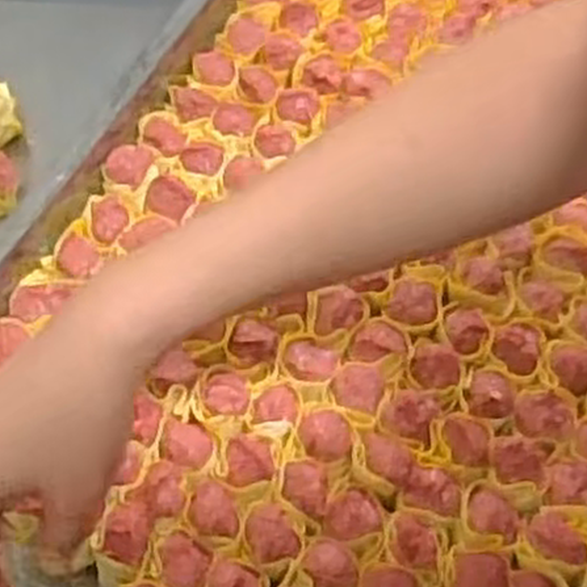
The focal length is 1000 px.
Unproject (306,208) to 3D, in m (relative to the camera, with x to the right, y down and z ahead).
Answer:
(0.005, -0.030, 0.363)

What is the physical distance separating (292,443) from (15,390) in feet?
0.52

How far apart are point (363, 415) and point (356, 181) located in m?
0.16

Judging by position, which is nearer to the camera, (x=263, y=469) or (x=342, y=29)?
(x=263, y=469)

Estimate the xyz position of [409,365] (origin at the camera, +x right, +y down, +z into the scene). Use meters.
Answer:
(0.057, 0.036, 0.493)

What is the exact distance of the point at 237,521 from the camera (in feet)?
1.49

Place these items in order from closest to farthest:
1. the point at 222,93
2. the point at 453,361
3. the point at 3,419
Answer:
1. the point at 3,419
2. the point at 453,361
3. the point at 222,93

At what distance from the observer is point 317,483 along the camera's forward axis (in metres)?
0.46

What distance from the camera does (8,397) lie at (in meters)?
0.36

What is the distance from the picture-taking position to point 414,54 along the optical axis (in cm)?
60.2

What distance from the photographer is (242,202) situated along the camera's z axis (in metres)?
0.36

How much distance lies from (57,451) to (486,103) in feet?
0.65

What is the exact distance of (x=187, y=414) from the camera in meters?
0.49

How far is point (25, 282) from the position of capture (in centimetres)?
52.2

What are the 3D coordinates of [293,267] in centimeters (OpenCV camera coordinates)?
(0.0, -0.9, 36.7)

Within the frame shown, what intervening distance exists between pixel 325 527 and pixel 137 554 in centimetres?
8.6

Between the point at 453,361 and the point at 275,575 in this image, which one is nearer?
the point at 275,575

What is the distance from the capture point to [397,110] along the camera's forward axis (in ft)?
1.18

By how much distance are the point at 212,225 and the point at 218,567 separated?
16.7 centimetres

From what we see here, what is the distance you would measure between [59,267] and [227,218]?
0.19 metres

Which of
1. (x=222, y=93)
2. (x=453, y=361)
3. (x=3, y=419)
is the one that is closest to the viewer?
(x=3, y=419)

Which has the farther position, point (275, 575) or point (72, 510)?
point (275, 575)

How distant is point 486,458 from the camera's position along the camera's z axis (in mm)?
470
